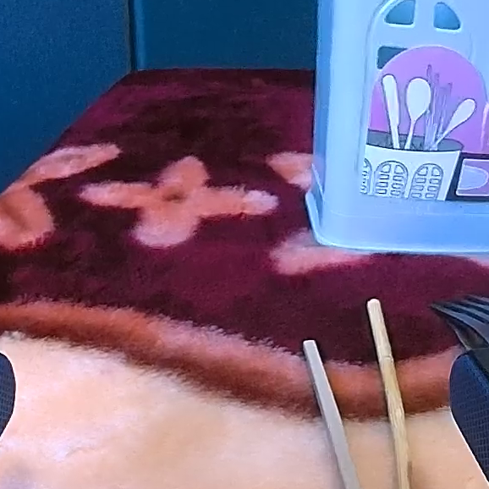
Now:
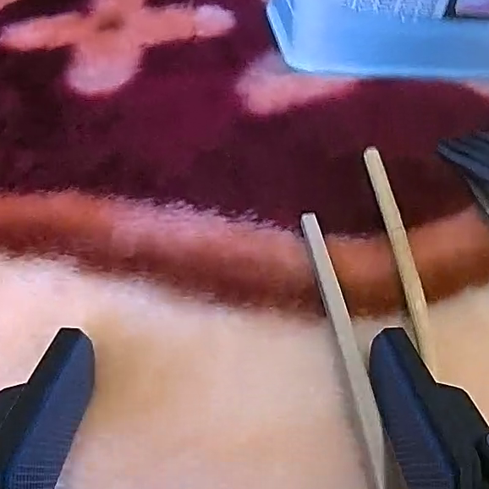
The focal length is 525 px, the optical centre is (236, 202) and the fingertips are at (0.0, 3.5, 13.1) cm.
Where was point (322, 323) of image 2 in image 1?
[316, 421]
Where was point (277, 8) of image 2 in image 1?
[313, 195]
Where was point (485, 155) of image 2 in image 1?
[473, 309]
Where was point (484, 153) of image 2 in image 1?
[473, 308]
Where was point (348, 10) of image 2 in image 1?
[366, 195]
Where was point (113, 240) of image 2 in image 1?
[156, 346]
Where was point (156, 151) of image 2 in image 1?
[199, 293]
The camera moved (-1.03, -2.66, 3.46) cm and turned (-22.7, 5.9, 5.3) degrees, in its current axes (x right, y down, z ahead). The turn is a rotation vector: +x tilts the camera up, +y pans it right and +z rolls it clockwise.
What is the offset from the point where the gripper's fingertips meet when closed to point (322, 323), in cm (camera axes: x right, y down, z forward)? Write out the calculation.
Same point in image 1: (316, 421)
Lens distortion: too large to triangulate
Depth by eye ≈ 12.3 cm
Right of the camera = (x − centre x) × depth / focal length = (322 − 236) × 12.3 / 525 = 2.0 cm
Down from the camera = (y − centre y) × depth / focal length = (323 − 202) × 12.3 / 525 = 2.8 cm
Offset = (right, down, depth) − fingertips = (2.0, 2.8, 12.3) − (0.0, 3.5, 13.1) = (2.0, -0.7, -0.8) cm
Between the fingers? maybe
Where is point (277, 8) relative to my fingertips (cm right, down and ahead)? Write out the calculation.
Same point in image 1: (313, 195)
Lens distortion: too large to triangulate
Depth by eye ≈ 21.3 cm
Right of the camera ≈ 1.8 cm
Down from the camera ≈ -8.3 cm
Offset = (right, down, depth) − fingertips = (1.8, -8.3, 21.3) − (0.0, 3.5, 13.1) = (1.8, -11.8, 8.2) cm
Between the fingers? no
